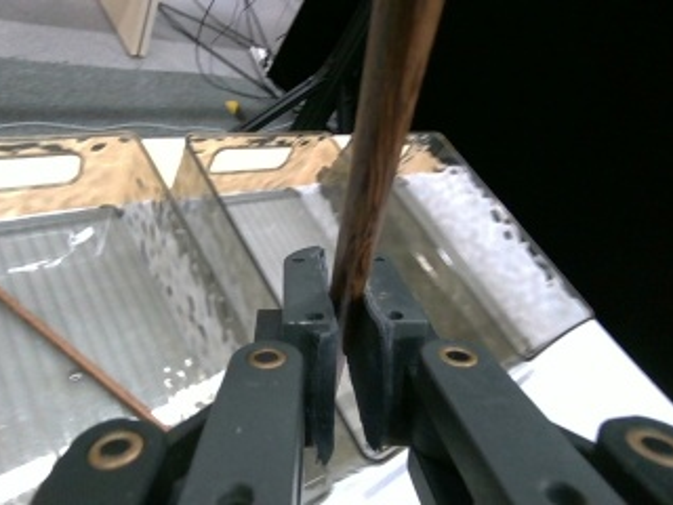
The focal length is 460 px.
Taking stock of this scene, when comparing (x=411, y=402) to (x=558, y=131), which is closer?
(x=411, y=402)

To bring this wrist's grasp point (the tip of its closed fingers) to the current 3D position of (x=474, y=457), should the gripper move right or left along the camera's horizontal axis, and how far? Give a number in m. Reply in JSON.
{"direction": "right", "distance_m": 0.017}

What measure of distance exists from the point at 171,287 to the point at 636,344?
1.213m

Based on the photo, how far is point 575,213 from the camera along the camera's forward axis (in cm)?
120.7

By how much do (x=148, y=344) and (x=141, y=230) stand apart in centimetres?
8.6

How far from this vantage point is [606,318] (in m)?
1.204

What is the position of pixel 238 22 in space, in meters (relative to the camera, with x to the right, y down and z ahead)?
(-0.442, -1.036, 2.016)

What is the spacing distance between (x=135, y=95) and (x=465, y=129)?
3.606ft

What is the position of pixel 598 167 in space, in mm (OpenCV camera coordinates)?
(625, -204, 1149)

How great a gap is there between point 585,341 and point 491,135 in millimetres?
846

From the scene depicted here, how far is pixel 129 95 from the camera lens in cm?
151.3

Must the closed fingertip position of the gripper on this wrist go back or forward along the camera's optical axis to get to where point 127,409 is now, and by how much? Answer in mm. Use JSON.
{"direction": "forward", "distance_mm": 154}

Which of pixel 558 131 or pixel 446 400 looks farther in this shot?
pixel 558 131

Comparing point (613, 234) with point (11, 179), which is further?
point (613, 234)

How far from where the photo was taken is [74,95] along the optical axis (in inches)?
54.68

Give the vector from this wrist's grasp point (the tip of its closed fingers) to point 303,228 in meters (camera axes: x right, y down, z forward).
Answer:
(-0.032, -0.031, 0.337)

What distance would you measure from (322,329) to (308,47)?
5.485ft

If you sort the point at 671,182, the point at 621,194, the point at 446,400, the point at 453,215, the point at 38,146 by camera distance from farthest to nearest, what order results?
the point at 621,194, the point at 671,182, the point at 453,215, the point at 38,146, the point at 446,400

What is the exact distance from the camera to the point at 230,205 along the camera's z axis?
0.421 metres

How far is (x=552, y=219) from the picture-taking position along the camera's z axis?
1.248 meters

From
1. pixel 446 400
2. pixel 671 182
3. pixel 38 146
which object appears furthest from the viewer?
pixel 671 182

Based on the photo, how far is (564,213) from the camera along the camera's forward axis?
122.4 cm

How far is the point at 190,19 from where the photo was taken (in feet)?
6.246

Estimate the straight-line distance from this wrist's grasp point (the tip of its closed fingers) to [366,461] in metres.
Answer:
0.172

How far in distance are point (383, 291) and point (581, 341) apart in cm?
57.3

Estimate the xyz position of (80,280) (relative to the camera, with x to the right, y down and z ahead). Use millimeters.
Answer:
(-177, 20, 301)

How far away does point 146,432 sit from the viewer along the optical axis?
0.185ft
